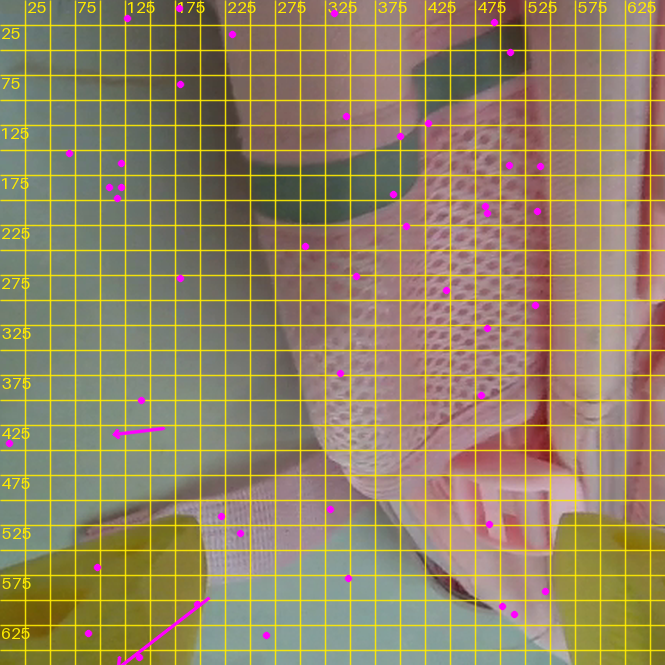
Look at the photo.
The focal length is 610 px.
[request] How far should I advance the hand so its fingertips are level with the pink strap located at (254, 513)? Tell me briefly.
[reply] Around 5.3 cm to go.
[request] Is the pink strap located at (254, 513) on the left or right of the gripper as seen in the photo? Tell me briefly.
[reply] left
